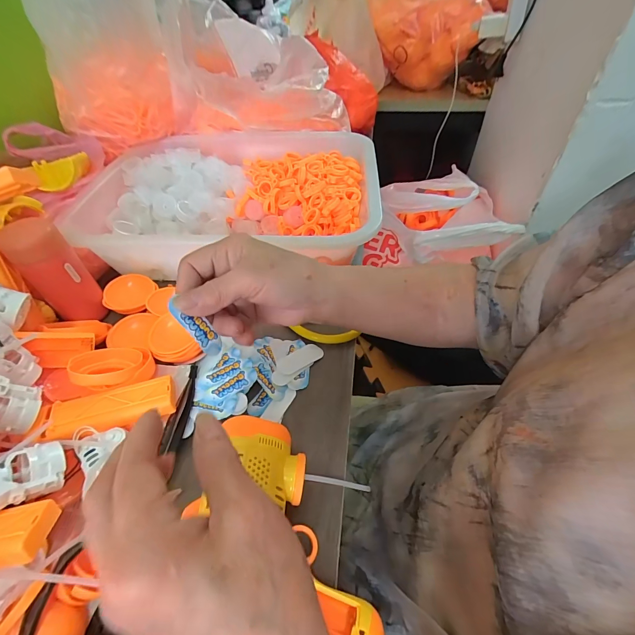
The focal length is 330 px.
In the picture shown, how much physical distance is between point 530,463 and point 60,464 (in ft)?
1.012

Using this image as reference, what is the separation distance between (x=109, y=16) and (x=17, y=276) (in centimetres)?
31.5

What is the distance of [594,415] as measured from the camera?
0.160 metres

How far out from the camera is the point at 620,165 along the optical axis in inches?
19.18

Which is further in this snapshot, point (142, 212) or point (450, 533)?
point (142, 212)

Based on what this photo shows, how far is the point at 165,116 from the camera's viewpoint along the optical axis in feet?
1.748

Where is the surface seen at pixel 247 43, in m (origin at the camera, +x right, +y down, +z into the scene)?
(-0.128, -0.500, 0.611)

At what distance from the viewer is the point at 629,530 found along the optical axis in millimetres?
137

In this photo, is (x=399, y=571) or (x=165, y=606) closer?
(x=165, y=606)

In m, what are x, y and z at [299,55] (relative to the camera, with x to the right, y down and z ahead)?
(-0.028, -0.404, 0.515)

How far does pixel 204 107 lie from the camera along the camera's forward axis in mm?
516

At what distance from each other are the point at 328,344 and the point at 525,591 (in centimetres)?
24.0

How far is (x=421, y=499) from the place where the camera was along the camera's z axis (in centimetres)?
26.8

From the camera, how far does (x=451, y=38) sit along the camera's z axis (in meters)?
0.776

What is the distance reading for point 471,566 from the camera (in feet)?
0.685

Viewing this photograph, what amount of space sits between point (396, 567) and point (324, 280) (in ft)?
0.786

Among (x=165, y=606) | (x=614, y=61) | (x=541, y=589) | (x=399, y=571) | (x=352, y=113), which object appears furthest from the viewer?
(x=352, y=113)

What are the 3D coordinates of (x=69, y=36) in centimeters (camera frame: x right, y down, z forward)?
(-29.7, -33.7, 40.1)

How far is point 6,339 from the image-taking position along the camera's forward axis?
0.916 ft

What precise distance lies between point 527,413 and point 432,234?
40.3 centimetres

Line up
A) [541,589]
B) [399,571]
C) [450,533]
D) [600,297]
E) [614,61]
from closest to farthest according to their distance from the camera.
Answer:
1. [541,589]
2. [600,297]
3. [450,533]
4. [399,571]
5. [614,61]

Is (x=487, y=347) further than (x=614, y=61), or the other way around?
(x=614, y=61)

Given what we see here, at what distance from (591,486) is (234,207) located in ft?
1.499
